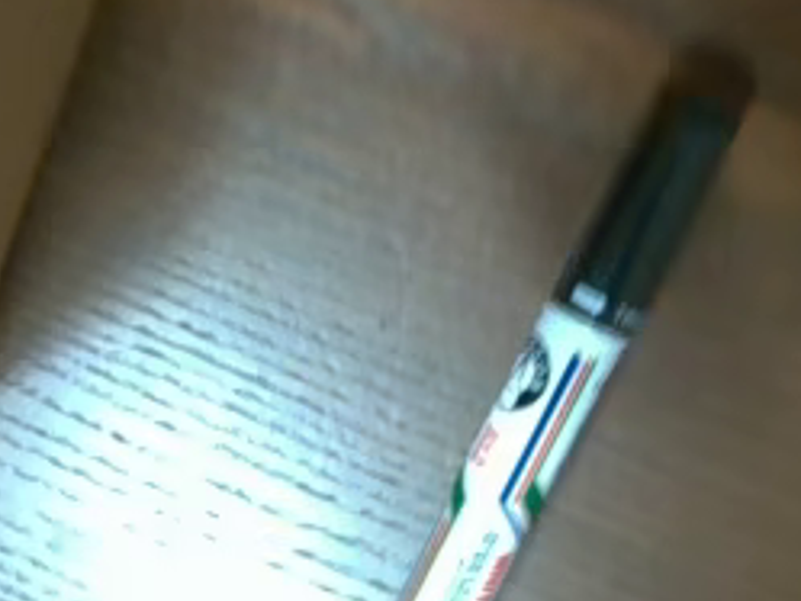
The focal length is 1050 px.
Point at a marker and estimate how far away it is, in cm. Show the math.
Pixel: (596, 313)
Edge pixels: (493, 412), (567, 451)
Size in pixels = sqrt((567 - 493)**2 + (451 - 412)**2) = 84 px
Real size ~ 1.4 cm
Distance = focal length * real size / size in pixels = 1050 * 1.4 / 84 = 17.5 cm
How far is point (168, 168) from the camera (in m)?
0.184
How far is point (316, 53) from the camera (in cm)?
17.8
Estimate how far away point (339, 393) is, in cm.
18.7
